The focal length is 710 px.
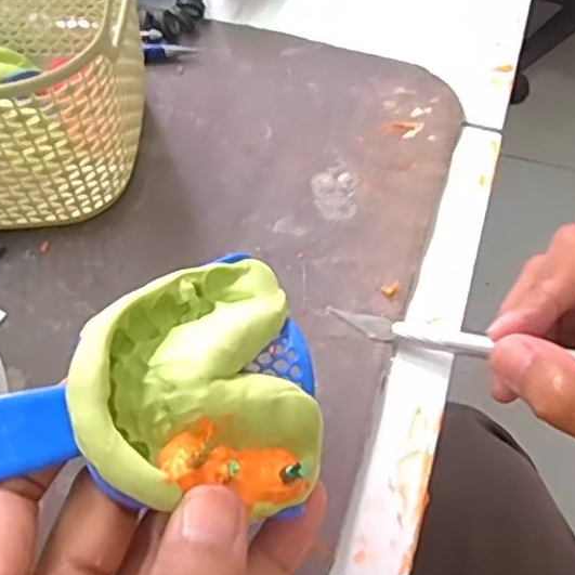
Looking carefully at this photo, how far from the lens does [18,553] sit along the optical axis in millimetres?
177

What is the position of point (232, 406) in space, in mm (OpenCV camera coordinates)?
(-13, 29, 179)

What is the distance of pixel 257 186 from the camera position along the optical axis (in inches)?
11.97

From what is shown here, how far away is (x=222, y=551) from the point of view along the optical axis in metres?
0.168

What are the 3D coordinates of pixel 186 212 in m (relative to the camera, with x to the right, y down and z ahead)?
(-0.042, -0.031, 0.296)

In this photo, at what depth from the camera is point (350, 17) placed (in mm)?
378

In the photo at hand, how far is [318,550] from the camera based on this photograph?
8.87 inches

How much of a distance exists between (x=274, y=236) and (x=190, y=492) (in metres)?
0.134

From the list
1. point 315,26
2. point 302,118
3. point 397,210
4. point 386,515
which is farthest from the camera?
point 315,26

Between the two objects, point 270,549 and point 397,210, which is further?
point 397,210

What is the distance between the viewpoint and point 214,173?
308 millimetres

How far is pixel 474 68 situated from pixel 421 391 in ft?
0.593

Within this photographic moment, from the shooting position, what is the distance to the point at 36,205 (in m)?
0.274

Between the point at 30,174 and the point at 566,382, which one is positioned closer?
the point at 566,382

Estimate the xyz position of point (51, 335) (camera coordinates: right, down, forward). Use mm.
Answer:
(-86, 17, 268)

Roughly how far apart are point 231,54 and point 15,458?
0.767ft

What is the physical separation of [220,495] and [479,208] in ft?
0.580

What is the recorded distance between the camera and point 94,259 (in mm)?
285

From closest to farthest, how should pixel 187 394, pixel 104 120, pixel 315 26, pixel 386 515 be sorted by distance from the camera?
pixel 187 394 → pixel 386 515 → pixel 104 120 → pixel 315 26

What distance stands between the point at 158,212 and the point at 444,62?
0.559 ft

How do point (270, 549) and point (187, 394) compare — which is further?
point (270, 549)

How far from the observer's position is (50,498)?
7.72 inches

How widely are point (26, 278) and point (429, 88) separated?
19.9cm
